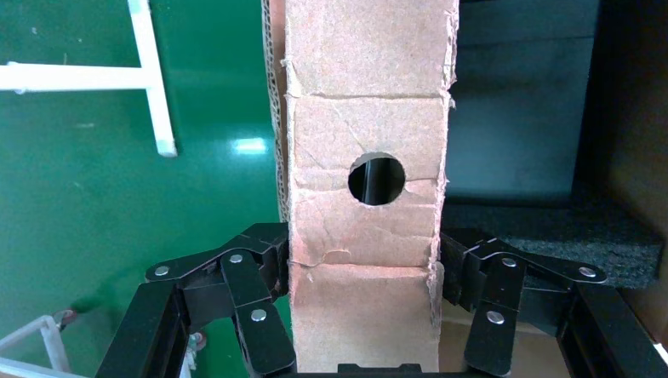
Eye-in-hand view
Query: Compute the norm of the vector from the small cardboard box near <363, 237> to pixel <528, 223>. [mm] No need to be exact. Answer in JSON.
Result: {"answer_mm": 296}
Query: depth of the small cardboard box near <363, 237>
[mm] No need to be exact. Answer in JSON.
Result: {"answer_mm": 125}
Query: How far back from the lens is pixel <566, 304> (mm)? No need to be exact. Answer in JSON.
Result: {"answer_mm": 106}
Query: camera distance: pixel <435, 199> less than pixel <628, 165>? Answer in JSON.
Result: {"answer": true}
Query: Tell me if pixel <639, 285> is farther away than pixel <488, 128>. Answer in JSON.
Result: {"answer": false}
